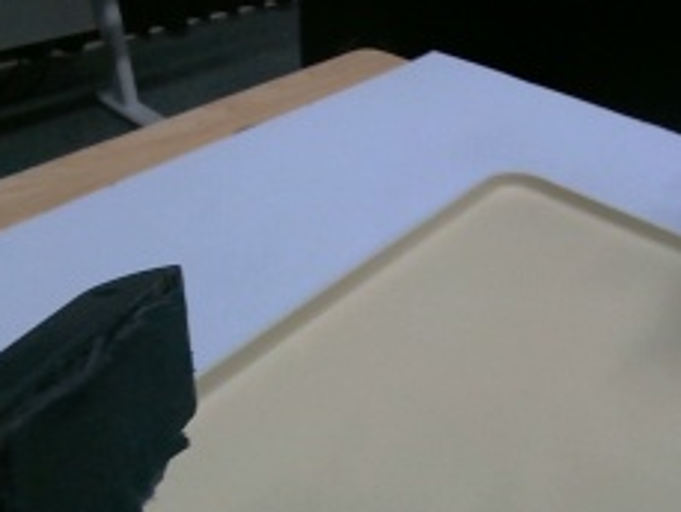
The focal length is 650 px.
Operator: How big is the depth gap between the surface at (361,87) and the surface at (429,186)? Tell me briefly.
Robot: About 14.7 cm further away.
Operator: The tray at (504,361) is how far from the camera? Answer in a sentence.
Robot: It's 34.3 cm away.
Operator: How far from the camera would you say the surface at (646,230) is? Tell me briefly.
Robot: Maybe 43.3 cm.
